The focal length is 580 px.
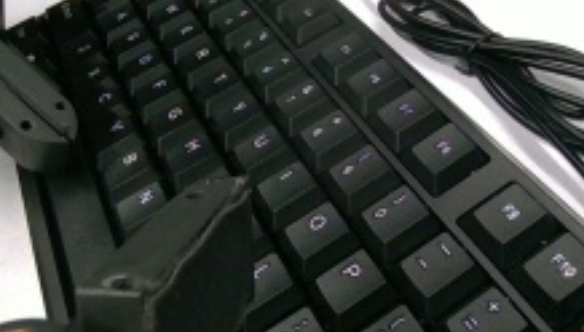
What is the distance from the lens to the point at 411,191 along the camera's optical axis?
15.4 centimetres

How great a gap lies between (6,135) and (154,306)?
6.16 inches

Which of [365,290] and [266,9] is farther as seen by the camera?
[266,9]

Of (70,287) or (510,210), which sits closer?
(510,210)

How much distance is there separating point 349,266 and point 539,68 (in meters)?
0.096

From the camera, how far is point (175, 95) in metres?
0.212

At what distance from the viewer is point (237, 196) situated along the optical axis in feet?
0.291

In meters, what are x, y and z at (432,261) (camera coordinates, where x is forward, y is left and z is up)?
(0.135, -0.033, -0.023)

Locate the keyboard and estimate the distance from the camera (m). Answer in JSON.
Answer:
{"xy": [368, 236], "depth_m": 0.150}

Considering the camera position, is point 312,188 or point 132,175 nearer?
point 312,188

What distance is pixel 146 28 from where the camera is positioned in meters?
0.252

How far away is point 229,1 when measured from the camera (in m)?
0.240

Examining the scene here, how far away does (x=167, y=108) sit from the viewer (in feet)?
0.683

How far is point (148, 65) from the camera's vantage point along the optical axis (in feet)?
0.750

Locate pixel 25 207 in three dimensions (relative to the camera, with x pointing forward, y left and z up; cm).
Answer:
(20.6, 8.4, -1.4)

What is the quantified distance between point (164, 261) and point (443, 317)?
81 mm

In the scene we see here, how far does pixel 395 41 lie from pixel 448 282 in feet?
0.399

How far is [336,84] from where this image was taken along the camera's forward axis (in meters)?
0.191
